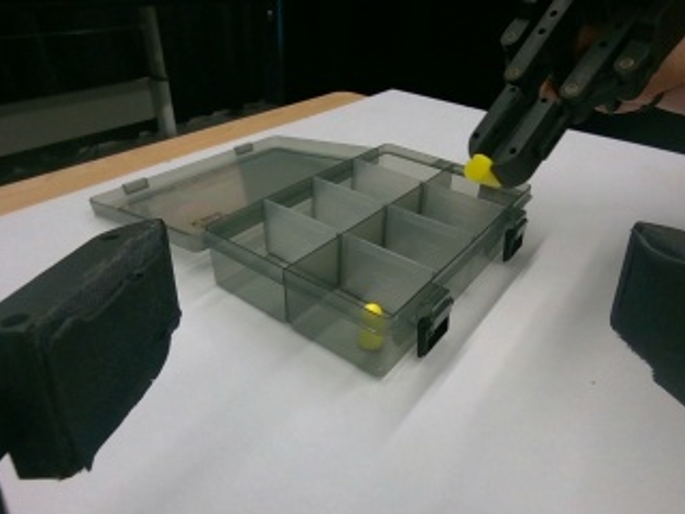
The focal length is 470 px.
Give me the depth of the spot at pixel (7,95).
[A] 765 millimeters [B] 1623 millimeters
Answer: B
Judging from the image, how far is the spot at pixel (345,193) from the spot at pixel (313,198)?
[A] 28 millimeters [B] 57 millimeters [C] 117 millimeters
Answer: A
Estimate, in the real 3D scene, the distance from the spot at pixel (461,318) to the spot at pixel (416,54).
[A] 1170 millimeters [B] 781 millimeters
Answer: A
